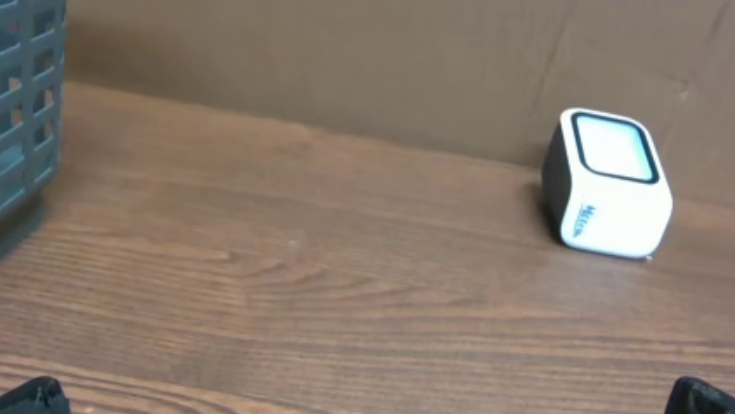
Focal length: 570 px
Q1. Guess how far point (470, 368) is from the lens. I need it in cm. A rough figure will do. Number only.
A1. 35

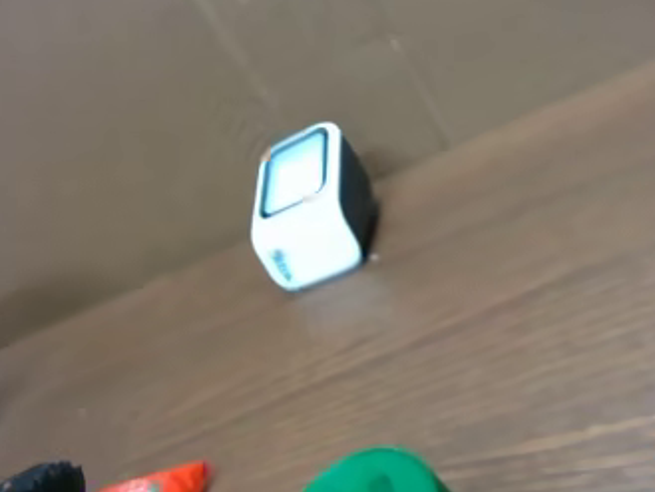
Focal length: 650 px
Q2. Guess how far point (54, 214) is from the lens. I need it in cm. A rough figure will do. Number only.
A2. 84

